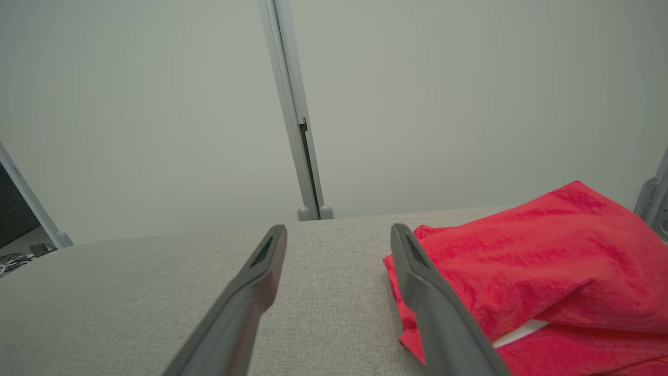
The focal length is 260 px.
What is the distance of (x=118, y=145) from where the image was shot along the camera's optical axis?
766mm

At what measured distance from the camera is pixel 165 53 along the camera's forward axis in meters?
0.648

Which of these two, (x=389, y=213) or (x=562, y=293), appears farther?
(x=389, y=213)

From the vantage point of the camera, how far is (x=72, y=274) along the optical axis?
0.430m

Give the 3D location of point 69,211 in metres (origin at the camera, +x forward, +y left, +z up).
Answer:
(0.888, 0.950, -0.011)

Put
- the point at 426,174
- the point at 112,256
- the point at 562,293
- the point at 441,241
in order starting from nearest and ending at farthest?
the point at 562,293, the point at 441,241, the point at 112,256, the point at 426,174

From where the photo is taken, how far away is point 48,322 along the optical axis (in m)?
0.317

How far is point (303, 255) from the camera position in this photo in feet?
1.160

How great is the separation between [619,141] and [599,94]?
145 millimetres

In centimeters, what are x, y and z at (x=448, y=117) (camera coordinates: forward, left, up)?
(64.6, -29.1, 23.0)

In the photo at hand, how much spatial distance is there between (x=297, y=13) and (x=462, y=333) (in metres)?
0.722

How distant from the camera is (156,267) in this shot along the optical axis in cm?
39.2

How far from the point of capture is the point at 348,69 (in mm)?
625

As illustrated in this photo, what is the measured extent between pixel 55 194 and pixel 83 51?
520 mm

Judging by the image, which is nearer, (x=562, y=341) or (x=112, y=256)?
(x=562, y=341)

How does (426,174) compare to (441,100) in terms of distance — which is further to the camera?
(426,174)

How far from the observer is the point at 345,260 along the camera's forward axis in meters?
0.329

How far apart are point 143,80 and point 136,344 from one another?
2.357 feet

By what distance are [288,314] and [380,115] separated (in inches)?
21.88

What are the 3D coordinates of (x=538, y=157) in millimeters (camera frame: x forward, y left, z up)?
(663, -540, 132)

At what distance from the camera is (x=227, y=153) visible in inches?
29.43

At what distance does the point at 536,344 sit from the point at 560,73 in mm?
689

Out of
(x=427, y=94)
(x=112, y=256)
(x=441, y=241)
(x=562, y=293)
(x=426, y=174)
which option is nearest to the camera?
(x=562, y=293)
